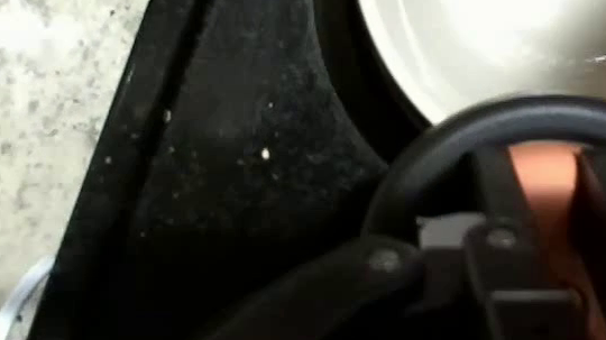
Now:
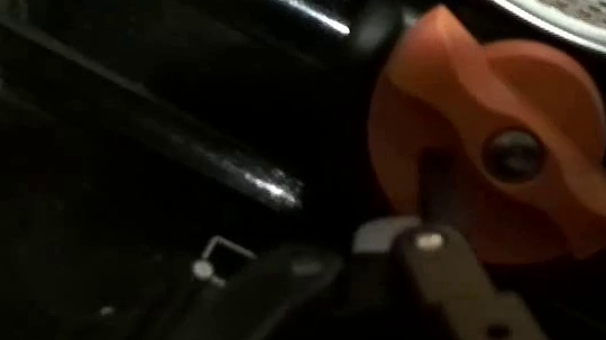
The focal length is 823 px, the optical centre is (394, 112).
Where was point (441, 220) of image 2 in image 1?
on the gripper
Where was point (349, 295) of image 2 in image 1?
on the gripper
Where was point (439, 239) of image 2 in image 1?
on the gripper
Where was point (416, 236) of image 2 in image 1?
on the gripper
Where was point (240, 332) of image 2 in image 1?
on the gripper
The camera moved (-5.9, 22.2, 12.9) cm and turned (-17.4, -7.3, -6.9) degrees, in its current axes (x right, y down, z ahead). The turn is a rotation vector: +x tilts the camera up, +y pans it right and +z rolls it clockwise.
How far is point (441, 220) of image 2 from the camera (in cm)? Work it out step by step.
Match in image 1: it moves with the camera, so can't triangulate
Estimated depth ≈ 13.6 cm
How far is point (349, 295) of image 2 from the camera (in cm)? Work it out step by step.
Match in image 1: it moves with the camera, so can't triangulate
Estimated depth ≈ 12.1 cm
